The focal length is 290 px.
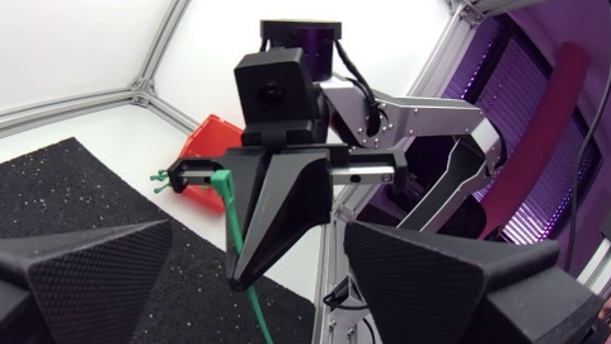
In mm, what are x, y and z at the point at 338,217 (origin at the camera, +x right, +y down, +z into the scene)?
(95, 129, 809)

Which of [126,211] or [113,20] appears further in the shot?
[113,20]

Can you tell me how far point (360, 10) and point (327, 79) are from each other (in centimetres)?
58.2

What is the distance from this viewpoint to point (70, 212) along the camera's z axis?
1.060 ft

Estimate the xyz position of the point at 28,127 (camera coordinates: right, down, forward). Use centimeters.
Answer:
(-55.0, -8.0, 37.3)

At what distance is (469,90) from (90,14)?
273.1 centimetres

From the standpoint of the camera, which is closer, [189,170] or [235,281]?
[235,281]

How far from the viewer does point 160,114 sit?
2.564ft

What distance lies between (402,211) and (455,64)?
103.1cm

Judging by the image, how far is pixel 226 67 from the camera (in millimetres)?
755

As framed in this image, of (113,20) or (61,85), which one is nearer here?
(61,85)

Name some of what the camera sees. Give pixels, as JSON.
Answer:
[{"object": "tie", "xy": [231, 203]}]

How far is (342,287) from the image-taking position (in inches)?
19.17

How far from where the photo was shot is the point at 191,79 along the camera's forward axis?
0.774m

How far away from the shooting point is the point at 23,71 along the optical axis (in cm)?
32.4

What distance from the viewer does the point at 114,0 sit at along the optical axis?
0.462 metres

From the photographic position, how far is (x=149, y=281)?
85mm

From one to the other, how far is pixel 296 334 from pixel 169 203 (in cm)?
34.0
